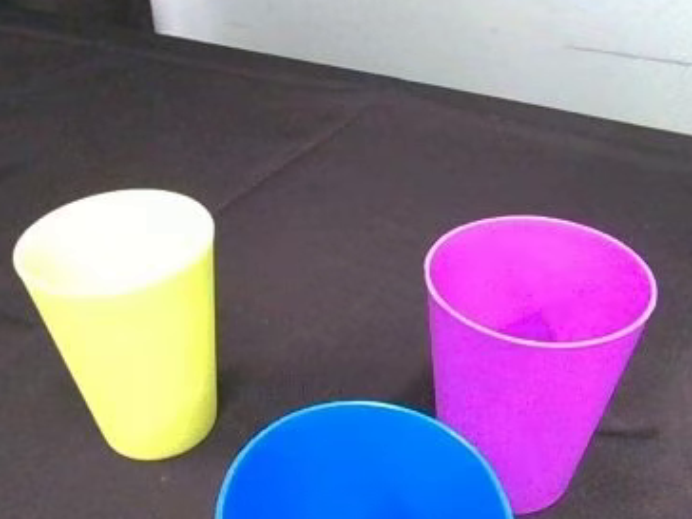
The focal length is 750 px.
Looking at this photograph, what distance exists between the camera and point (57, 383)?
30.5cm

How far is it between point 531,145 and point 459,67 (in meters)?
0.407

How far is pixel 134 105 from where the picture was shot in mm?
558

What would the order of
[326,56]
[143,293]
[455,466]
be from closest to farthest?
[455,466] → [143,293] → [326,56]

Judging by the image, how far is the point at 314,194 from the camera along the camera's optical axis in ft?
1.433

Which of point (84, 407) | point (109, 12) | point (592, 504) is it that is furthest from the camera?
point (109, 12)

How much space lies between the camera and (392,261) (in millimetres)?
377

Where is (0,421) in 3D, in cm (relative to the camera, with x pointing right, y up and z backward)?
(-13.7, -6.4, -28.6)

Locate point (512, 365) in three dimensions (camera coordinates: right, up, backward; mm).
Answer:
(44, -28, -197)

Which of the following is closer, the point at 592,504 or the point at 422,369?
the point at 592,504

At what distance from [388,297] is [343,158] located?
148 mm

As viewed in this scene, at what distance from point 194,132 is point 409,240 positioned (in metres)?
0.198

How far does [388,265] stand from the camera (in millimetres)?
374

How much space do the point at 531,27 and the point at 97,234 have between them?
63.9 centimetres

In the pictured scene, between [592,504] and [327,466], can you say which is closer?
[327,466]

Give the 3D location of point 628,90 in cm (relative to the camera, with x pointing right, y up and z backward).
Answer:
(27.5, 16.4, -76.6)

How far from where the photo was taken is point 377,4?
2.899 ft

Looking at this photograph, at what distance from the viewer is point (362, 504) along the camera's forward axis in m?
0.174

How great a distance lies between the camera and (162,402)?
0.814 ft

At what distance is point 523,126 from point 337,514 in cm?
37.8

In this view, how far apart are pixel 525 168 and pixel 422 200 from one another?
0.072 meters

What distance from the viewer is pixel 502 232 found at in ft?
0.798
